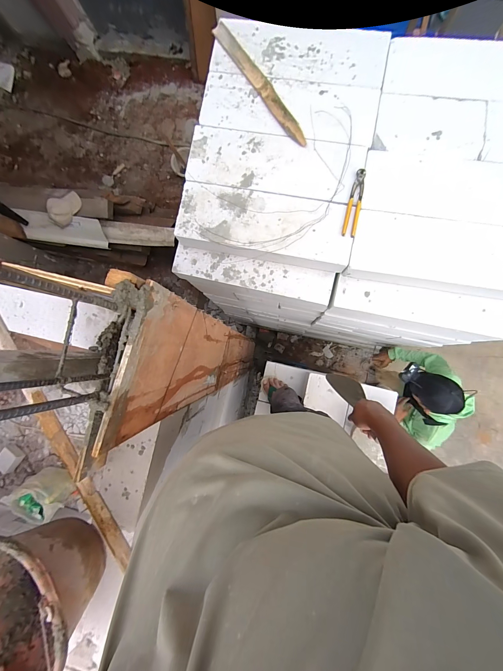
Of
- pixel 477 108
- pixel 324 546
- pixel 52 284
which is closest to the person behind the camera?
pixel 324 546

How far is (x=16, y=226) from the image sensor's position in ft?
6.788

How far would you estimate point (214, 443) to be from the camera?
1.271 feet

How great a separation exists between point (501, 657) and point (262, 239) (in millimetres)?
928

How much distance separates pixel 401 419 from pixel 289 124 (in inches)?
59.98

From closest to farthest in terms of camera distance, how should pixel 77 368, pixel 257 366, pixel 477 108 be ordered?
pixel 77 368 < pixel 477 108 < pixel 257 366

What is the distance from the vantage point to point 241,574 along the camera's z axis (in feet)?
0.698

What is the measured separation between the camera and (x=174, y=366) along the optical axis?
557mm

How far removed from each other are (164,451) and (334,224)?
82.7 centimetres

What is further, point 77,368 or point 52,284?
point 77,368

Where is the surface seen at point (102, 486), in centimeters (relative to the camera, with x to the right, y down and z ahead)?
(-31.3, 31.8, 58.4)

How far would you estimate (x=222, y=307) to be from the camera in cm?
187.7

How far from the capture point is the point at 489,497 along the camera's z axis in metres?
0.271

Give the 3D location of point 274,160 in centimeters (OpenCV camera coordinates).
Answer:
(7.6, -58.7, 92.9)

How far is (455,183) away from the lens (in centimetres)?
88.1

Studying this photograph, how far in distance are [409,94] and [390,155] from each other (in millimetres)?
213

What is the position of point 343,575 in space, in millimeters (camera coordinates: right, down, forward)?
(60, 157, 181)

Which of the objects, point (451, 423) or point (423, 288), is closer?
point (423, 288)

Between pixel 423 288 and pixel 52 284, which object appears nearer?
pixel 52 284

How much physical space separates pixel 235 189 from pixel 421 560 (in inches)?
39.83

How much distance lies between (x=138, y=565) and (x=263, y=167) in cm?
104.4

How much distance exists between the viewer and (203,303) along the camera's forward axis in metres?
2.416

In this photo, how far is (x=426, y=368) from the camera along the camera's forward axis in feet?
5.142
